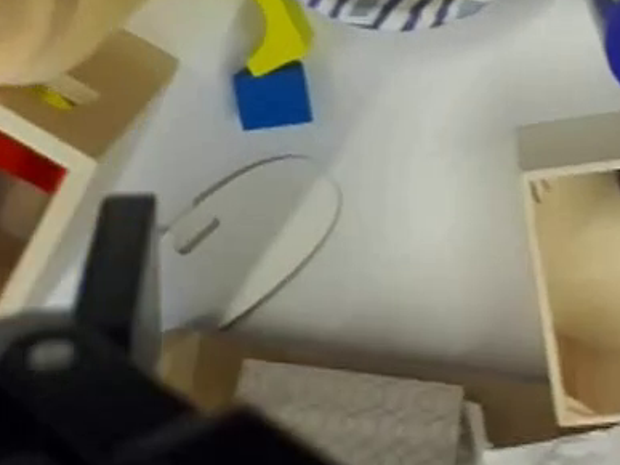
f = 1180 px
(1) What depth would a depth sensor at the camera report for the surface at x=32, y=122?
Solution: Around 465 mm.
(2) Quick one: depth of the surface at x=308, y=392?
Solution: Around 566 mm.
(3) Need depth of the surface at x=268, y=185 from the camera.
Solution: Around 612 mm.
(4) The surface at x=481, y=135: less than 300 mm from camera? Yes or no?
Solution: No.
